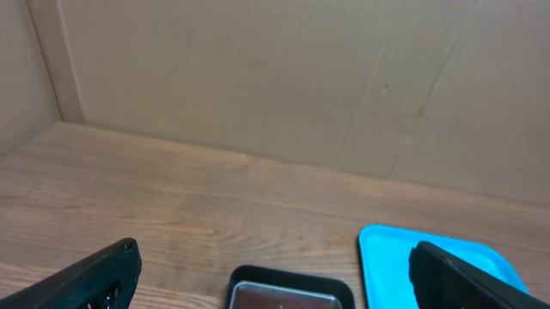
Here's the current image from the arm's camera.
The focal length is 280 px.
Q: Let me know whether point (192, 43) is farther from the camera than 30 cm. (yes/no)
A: Yes
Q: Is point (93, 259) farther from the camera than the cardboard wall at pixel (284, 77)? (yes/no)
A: No
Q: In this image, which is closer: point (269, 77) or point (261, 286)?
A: Point (261, 286), by the look of it.
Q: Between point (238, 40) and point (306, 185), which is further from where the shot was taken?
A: Point (306, 185) is deeper.
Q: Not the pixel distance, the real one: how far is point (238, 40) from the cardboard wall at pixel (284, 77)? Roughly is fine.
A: Around 12 cm, point to point.
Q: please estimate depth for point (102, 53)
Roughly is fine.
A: It's roughly 58 cm from the lens.
